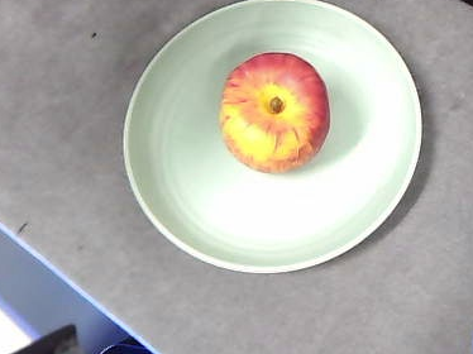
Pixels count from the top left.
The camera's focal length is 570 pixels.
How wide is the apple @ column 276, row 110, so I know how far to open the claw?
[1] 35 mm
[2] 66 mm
2
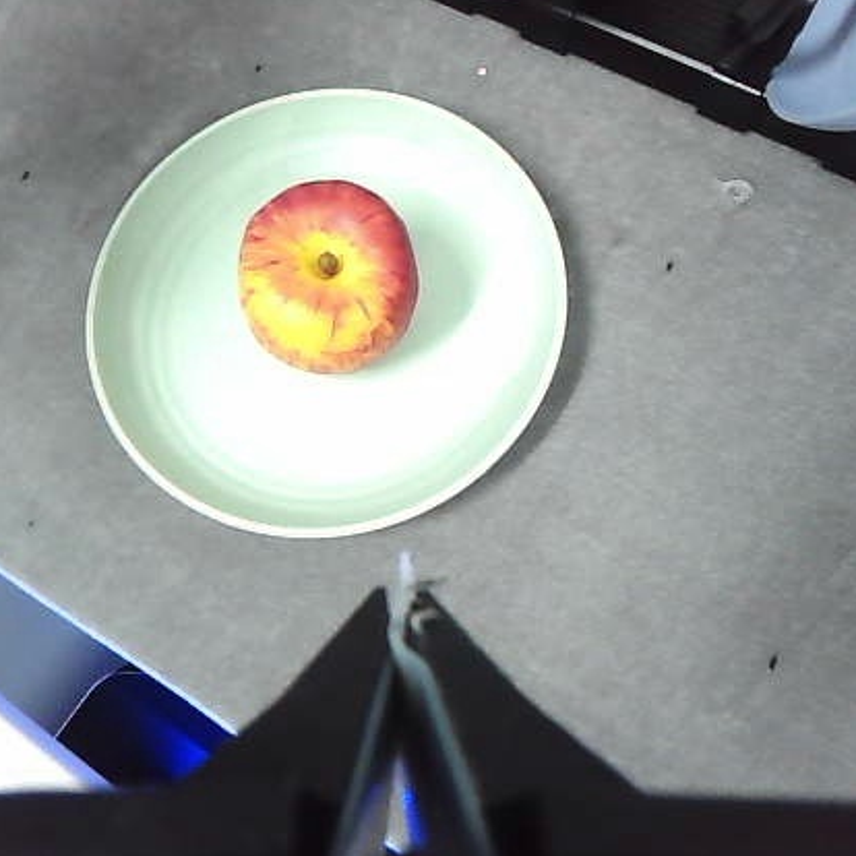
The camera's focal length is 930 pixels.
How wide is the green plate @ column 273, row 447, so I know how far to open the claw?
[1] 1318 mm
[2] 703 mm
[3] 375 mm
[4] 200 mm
4
